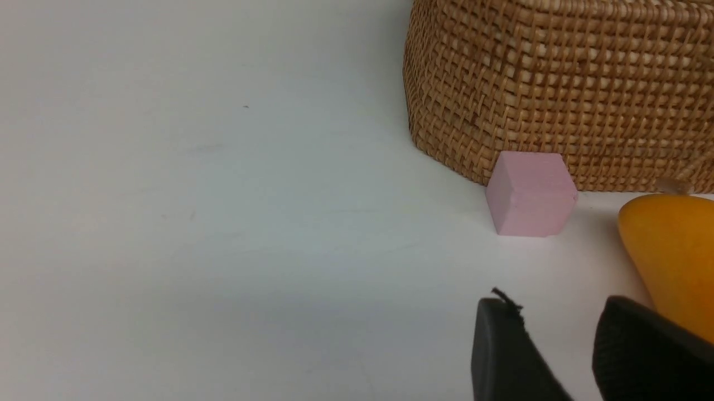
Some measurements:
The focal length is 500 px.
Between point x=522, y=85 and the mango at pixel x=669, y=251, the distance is 10.6 centimeters.
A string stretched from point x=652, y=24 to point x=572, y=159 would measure 8.2 centimeters.
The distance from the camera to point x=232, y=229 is 26.8 centimeters.
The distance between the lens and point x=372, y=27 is 44.8 centimeters.
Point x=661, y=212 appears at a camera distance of 24.9 centimeters.
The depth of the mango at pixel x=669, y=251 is 23.6 centimeters.
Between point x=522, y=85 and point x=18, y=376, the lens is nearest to point x=18, y=376.
